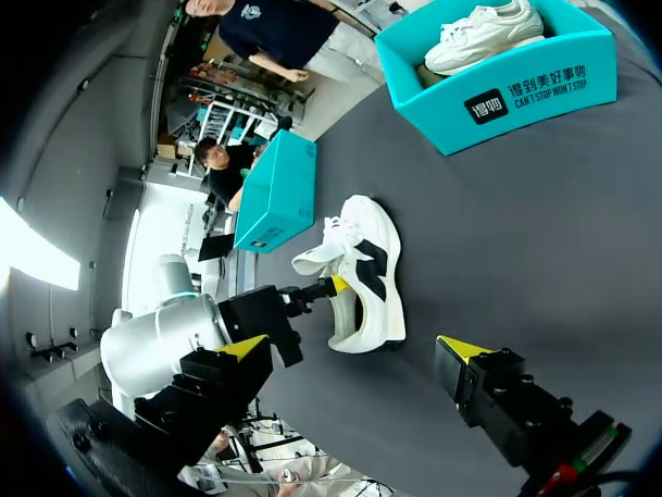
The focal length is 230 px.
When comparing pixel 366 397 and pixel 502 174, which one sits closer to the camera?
pixel 502 174

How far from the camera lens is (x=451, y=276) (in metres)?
0.30

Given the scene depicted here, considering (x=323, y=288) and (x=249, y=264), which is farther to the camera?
(x=249, y=264)

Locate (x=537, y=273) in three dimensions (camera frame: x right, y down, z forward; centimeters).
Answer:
(25.4, 2.9, 19.6)

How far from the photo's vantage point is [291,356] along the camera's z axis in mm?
271

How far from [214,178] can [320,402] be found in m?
1.62

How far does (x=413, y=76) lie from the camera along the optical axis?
0.36 metres

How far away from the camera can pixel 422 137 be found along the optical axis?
37.6 centimetres

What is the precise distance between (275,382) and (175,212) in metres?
4.62

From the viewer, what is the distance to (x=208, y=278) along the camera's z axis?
1873mm

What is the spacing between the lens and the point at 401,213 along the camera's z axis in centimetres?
39.4

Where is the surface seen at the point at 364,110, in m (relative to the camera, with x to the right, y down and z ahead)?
(0.083, -0.381, 0.542)

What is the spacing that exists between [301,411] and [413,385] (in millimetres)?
434

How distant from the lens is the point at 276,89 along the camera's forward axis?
2939mm

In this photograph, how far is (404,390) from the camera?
320 mm

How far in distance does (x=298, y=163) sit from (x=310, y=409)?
0.72 metres

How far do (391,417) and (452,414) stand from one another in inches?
4.98

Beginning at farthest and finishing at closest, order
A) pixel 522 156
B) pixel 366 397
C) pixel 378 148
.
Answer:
pixel 378 148 > pixel 366 397 > pixel 522 156

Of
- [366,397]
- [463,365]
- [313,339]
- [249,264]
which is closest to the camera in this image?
[463,365]

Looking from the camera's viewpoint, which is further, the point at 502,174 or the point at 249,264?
the point at 249,264

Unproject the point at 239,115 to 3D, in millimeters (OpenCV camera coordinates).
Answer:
(-1540, -2159, 3075)

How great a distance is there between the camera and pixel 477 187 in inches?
11.05

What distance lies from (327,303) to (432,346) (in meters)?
0.28
